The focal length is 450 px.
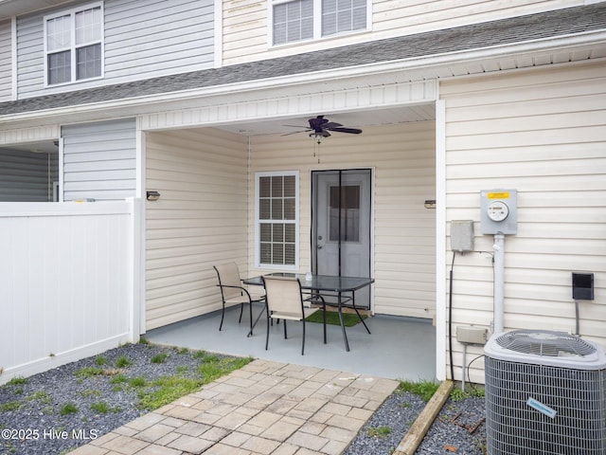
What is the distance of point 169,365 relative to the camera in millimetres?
4660

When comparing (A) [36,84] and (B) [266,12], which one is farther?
(A) [36,84]

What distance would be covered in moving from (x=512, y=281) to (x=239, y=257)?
15.5ft

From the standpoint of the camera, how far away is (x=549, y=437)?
2.35 meters

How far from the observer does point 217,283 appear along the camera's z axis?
22.5ft

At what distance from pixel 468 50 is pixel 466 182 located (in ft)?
3.48

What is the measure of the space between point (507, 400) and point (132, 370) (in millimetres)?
3534

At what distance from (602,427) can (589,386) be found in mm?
217

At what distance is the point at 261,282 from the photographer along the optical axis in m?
5.70

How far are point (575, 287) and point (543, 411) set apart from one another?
1.47m

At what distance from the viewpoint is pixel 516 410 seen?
2451 mm

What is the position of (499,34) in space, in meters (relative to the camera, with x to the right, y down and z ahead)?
(1.61, -1.58, 3.72)

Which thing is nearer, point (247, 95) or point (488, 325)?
point (488, 325)

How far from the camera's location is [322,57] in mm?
4809

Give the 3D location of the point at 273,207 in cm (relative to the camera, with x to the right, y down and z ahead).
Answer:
(-50, -34, 765)

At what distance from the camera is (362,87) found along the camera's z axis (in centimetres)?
427

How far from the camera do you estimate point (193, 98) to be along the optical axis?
4836 mm

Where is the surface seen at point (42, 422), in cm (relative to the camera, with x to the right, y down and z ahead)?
(-193, 144, 335)

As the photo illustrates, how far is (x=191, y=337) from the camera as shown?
570 centimetres

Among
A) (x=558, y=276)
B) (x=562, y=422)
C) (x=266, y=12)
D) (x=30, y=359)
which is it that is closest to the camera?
(x=562, y=422)

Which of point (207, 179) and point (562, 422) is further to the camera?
point (207, 179)

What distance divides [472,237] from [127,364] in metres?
3.63

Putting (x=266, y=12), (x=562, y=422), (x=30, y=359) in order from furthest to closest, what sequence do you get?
(x=266, y=12) → (x=30, y=359) → (x=562, y=422)
